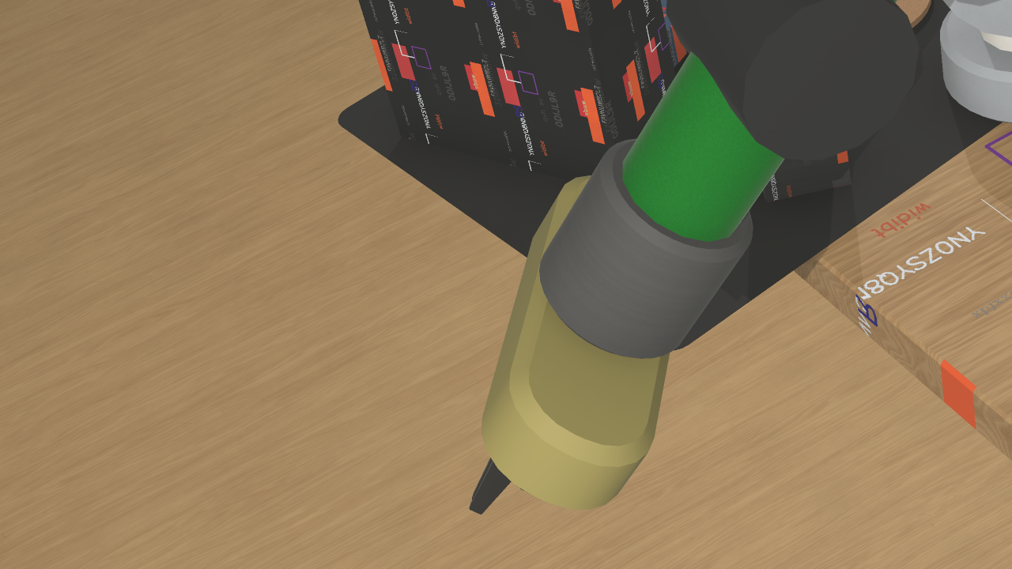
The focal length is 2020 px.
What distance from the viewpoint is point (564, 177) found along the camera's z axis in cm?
114.5

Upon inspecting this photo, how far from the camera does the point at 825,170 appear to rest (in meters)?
1.082

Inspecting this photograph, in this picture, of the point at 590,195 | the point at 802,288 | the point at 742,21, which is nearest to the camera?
the point at 742,21

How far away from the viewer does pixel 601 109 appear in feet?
3.565

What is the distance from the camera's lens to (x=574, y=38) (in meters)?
1.061

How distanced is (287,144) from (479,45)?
1401 mm

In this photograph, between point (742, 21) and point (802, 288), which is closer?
point (742, 21)

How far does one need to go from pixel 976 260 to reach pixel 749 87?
49.1cm

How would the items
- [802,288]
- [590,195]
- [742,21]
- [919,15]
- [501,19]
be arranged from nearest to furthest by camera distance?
[742,21] → [590,195] → [501,19] → [919,15] → [802,288]

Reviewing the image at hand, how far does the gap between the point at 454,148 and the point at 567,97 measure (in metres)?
0.113

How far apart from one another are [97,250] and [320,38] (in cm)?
44.7

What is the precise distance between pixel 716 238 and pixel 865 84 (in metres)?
0.077

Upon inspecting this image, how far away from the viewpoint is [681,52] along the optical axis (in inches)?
47.51

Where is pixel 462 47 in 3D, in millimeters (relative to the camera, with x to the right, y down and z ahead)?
(-24, -132, 1121)

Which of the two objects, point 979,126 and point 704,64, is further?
point 979,126

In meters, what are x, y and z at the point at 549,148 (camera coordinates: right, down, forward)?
(0.025, -0.076, 1.135)

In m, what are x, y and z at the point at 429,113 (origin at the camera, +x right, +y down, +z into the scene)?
(-0.045, -0.100, 1.179)

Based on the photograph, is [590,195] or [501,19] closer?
[590,195]

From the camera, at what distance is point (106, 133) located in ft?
8.506

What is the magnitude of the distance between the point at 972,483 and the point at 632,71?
888mm

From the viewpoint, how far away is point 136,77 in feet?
8.785

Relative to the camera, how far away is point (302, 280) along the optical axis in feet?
7.488

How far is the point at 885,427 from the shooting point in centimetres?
192.5
